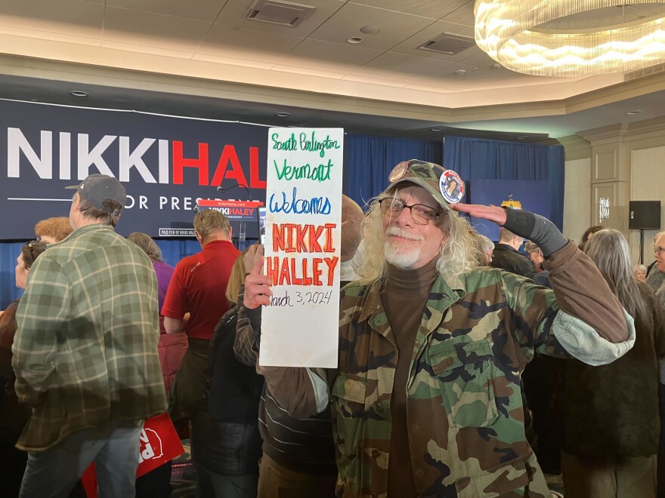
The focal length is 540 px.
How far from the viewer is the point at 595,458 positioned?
206 cm

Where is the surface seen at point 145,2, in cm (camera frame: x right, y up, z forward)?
(-142, 188, 408)

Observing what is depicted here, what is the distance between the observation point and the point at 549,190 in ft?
24.3

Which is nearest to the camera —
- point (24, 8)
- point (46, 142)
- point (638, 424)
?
point (638, 424)

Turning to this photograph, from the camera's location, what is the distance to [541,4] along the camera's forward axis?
278cm

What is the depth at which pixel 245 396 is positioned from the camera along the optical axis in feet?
6.17

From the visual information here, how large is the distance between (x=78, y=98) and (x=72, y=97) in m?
0.06

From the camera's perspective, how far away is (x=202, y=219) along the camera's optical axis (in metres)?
2.74

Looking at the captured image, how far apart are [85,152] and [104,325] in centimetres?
398

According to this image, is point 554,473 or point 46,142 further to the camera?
point 46,142

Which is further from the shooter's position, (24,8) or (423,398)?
(24,8)

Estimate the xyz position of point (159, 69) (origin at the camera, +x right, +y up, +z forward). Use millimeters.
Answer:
(-1658, 1723, 5152)

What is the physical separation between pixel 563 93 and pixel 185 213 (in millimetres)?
4566

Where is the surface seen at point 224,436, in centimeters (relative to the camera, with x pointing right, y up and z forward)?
(-38, -66, 189)

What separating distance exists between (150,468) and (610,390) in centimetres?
181

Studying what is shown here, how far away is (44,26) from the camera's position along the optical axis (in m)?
4.52

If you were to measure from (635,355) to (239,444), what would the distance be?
148cm

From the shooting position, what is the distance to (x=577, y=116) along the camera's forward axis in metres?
6.40

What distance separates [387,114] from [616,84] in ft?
7.87

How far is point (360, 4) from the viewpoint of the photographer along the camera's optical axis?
4.09 metres

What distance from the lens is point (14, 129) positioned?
4973 mm

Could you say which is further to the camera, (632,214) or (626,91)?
(632,214)

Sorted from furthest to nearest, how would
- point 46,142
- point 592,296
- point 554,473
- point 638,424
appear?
point 46,142 → point 554,473 → point 638,424 → point 592,296
